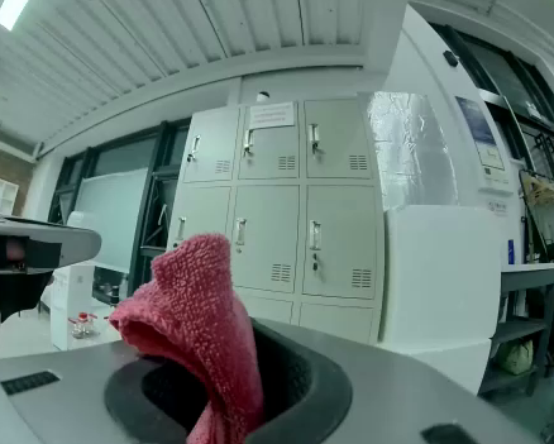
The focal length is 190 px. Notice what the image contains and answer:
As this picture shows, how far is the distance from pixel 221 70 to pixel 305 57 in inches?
33.22

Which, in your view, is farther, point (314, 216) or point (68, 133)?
point (68, 133)

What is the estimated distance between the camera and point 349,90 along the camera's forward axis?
1.470m

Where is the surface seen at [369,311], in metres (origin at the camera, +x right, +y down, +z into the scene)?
(0.355, 0.325, 0.662)

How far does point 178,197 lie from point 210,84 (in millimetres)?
1593

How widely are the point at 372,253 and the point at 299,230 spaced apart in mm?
294

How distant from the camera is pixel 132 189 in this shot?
1.957m

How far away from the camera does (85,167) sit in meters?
2.184

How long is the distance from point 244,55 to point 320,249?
6.822 ft

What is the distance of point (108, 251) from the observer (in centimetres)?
178.2

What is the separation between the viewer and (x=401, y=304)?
0.619 meters

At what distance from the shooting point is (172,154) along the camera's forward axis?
80.03 inches

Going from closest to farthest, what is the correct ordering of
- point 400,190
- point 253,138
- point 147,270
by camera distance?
point 400,190 → point 253,138 → point 147,270

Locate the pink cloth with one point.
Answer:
(195, 318)

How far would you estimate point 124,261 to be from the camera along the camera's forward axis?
5.639 feet

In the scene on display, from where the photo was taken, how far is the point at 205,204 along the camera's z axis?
83.8 centimetres

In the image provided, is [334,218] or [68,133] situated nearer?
[334,218]

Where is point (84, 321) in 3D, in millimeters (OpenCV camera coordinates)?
(-1393, 762, 866)
